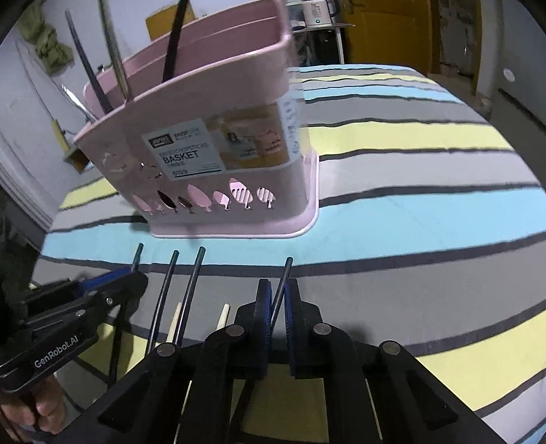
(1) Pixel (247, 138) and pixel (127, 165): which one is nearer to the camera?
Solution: pixel (247, 138)
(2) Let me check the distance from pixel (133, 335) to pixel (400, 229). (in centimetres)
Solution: 19.6 cm
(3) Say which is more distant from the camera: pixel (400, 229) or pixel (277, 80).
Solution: pixel (400, 229)
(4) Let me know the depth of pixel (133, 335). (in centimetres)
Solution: 12.2 cm
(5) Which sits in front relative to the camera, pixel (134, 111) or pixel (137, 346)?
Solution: pixel (134, 111)
